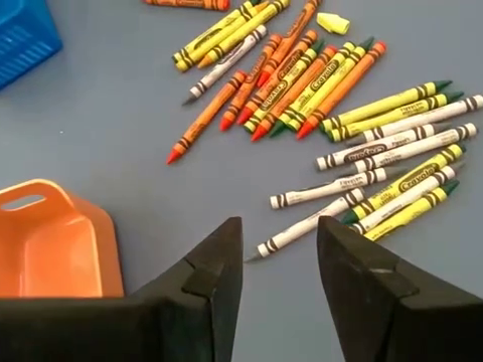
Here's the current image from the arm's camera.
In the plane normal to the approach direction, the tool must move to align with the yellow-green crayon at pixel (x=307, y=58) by 3.1 centimetres to the right and 5.4 centimetres up.
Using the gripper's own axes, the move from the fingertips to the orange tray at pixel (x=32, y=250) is 18.4 centimetres to the left, 8.8 centimetres down and 12.6 centimetres forward.
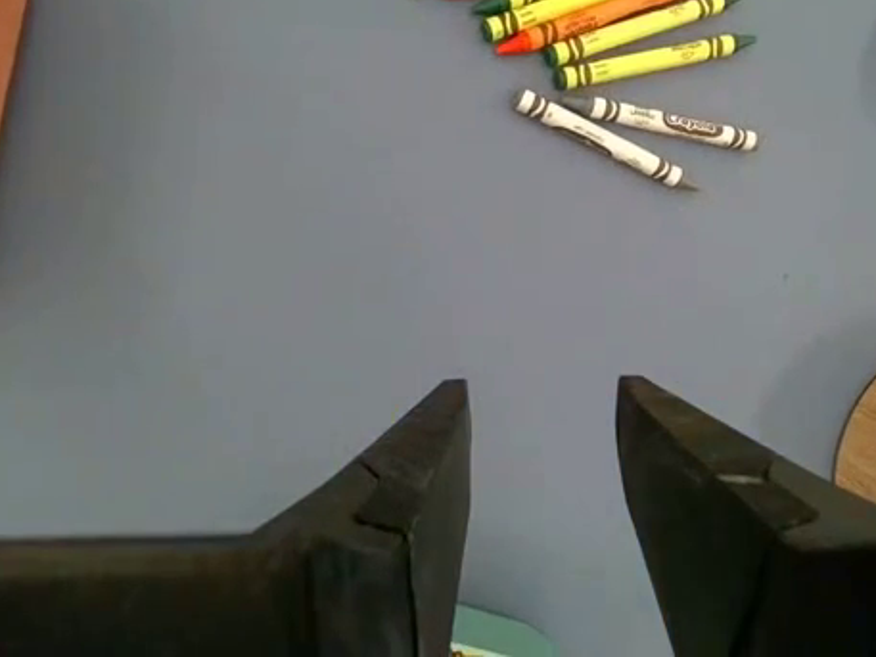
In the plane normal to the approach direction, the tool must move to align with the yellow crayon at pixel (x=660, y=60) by 6.2 centimetres to the right and 6.2 centimetres up.
